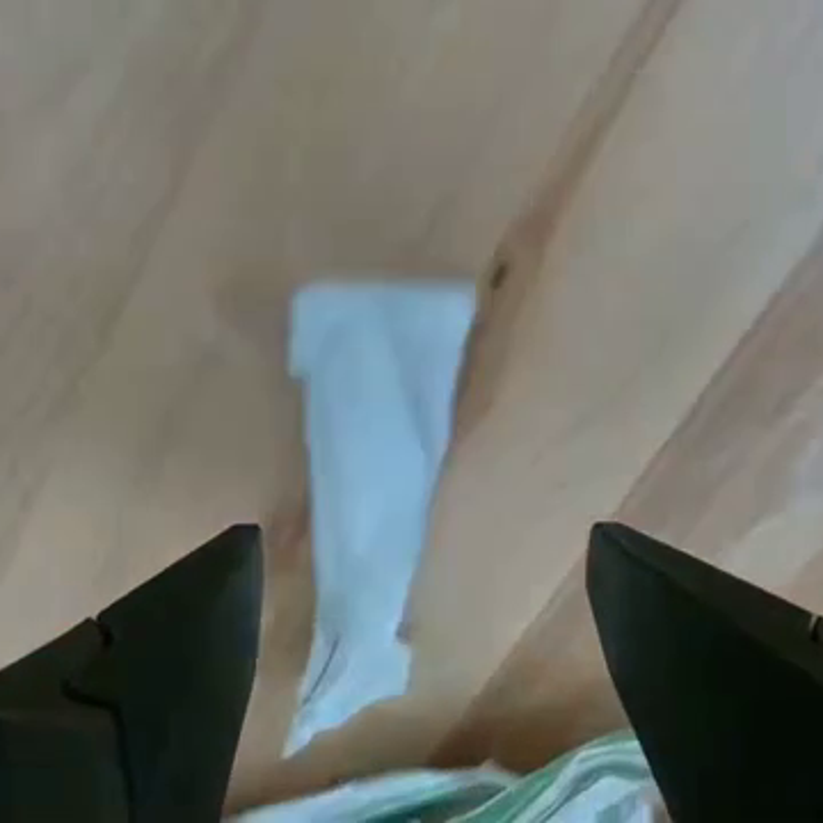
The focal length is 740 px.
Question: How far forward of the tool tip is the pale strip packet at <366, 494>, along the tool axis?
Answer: Looks like 1.4 cm.

